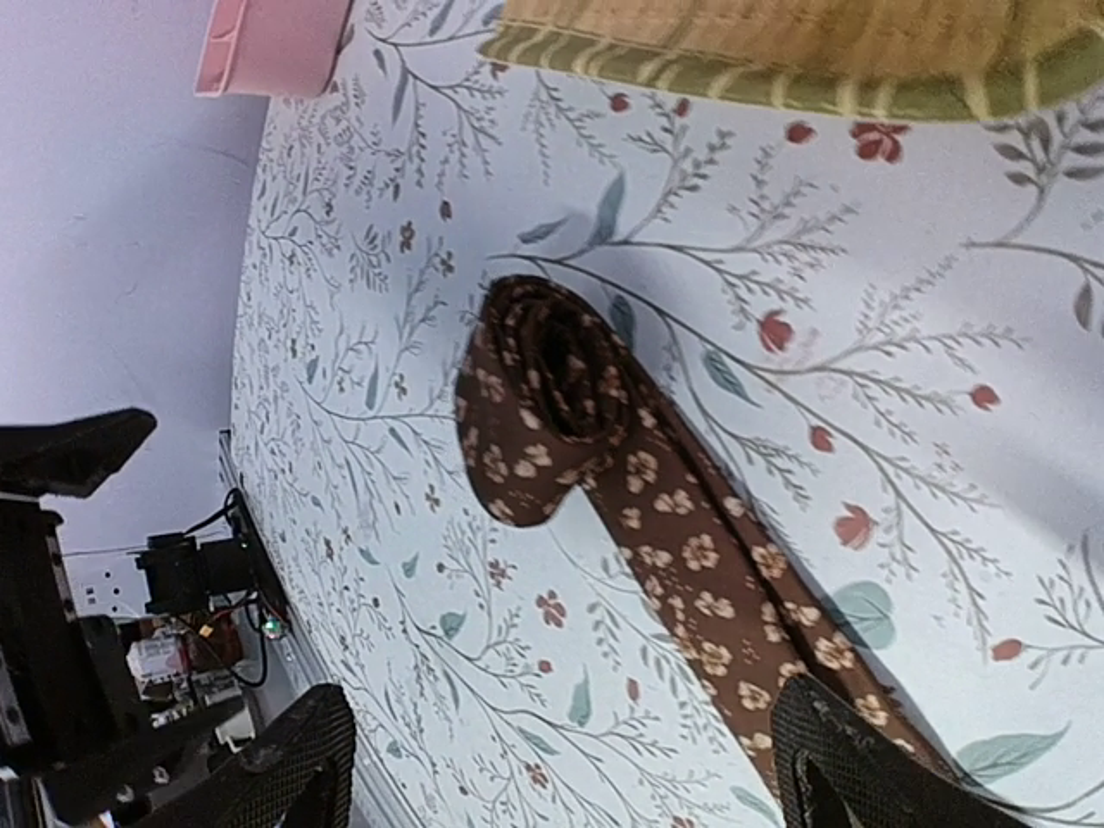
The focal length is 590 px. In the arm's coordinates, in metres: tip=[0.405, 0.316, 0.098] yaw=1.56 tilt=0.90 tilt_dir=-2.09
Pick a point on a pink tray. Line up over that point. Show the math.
Pink tray: pixel (269, 47)
Where the gripper would land: (783, 586)
Error right in the picture ≈ -0.318 m
Error up in the picture ≈ 0.304 m
Picture right, in the arm's axes = (cos(yaw), sin(yaw)) = (cos(1.56), sin(1.56)) = (0.011, 1.000)
Picture up, in the arm's axes = (-sin(yaw), cos(yaw)) = (-1.000, 0.011)
Move = error right · picture right + error up · picture up = -0.318 · (0.011, 1.000) + 0.304 · (-1.000, 0.011) = (-0.307, -0.315) m
Target = tip + move = (0.405, 0.316) + (-0.307, -0.315) = (0.098, 0.001) m
Length of the move = √((-0.307)² + (-0.315)²) = 0.440 m
Already lined up (within 0.02 m)? 0.440 ≥ 0.02, so no
